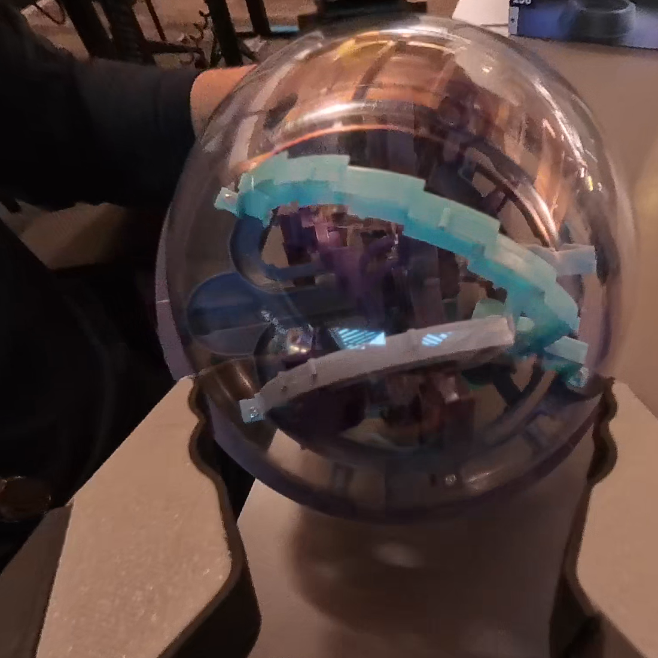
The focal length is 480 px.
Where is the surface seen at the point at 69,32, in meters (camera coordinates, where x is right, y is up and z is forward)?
(-1.363, 1.553, 3.295)

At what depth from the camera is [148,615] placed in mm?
65

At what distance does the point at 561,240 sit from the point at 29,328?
32.0 cm

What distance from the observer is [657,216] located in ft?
0.99

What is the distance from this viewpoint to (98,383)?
356 mm

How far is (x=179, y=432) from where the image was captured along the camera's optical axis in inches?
4.21

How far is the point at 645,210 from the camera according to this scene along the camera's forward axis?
30.9cm

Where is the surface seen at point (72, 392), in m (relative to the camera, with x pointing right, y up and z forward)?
(-0.158, -0.047, 0.335)

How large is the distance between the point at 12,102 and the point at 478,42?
36.7 cm

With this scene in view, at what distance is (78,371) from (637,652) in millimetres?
358

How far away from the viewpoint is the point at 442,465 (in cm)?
11.7

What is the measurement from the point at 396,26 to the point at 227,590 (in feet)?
0.47

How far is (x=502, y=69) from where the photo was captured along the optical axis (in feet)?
0.44

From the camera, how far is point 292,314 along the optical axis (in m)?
0.13

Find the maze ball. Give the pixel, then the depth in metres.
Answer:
(390, 244), 0.119 metres
